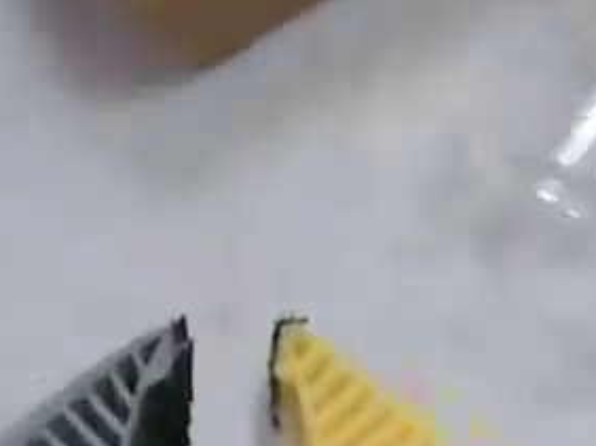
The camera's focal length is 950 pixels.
(1) Depth to the spot at (518,223), please. In cm, please. Just the number.
Solution: 25.3
(2) If you measured straight from the spot at (559,47) to the spot at (32,149) with a ruler, what would you get? In cm, please. Just the number.
Solution: 16.3
(3) Of the spot at (66,36) and the spot at (539,58), which sits deeper in the scene?
Solution: spot at (66,36)
(4) The spot at (495,17) from the spot at (539,58), distance? In cm, please. Just the number.
Solution: 1.8
